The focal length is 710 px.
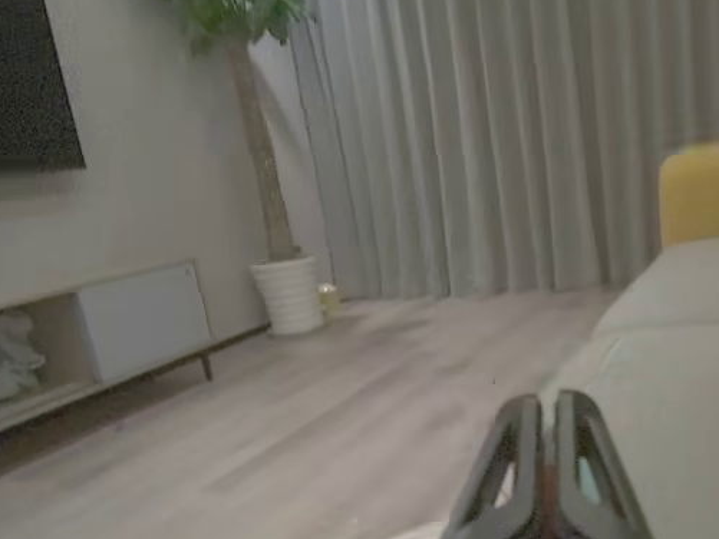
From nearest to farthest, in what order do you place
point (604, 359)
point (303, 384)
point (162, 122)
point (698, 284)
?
point (604, 359) < point (698, 284) < point (303, 384) < point (162, 122)

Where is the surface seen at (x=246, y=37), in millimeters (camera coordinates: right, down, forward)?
(-478, -1031, 3558)

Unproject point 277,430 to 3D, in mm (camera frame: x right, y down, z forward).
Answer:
(-247, 499, 2260)

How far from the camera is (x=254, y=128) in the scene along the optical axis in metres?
3.662

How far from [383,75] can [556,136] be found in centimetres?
101.4

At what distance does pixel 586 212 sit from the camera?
139.45 inches

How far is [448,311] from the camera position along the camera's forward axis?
3.600m

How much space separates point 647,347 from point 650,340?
0.200 feet

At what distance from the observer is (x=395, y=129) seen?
4.048 m

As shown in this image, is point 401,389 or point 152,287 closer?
point 401,389

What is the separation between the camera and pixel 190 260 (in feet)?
9.745

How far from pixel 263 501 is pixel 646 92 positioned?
2647mm

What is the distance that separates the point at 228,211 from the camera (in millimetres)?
3705

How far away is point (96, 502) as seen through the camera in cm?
198.2

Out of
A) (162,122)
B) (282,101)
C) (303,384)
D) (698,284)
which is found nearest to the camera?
(698,284)

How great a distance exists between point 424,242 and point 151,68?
153.5 centimetres

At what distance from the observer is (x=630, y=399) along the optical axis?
0.951 meters

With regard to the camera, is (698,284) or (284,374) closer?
(698,284)

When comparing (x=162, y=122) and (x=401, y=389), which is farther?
(x=162, y=122)

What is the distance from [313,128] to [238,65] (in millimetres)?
728

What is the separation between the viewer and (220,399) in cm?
275.0

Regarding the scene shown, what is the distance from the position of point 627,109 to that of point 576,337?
53.43 inches

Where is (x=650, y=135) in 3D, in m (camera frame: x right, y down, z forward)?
(1.403, -0.674, 3.338)
